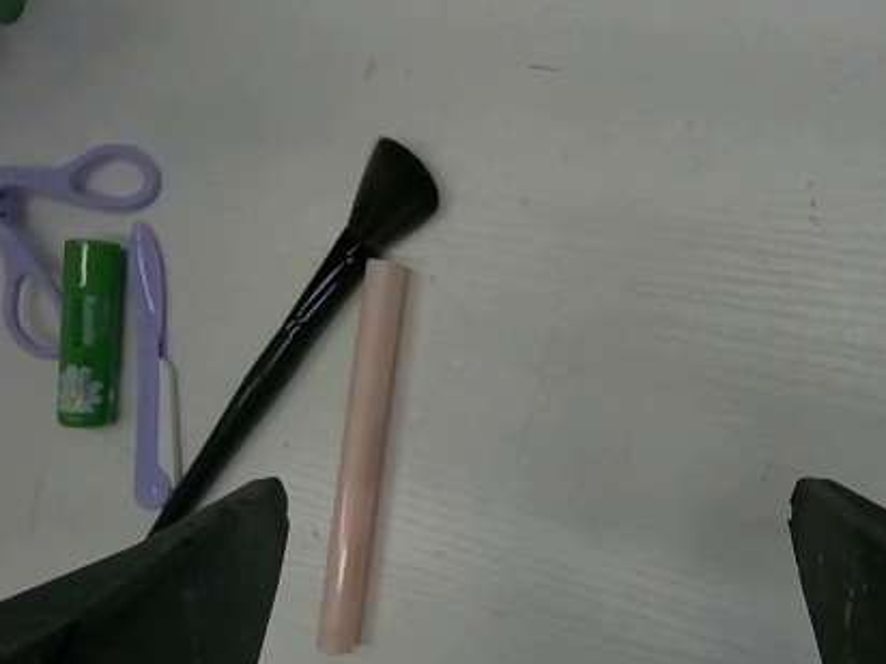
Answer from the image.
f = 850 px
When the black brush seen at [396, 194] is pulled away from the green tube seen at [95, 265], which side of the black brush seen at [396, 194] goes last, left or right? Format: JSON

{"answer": "left"}

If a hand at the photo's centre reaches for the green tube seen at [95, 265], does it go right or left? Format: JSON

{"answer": "left"}

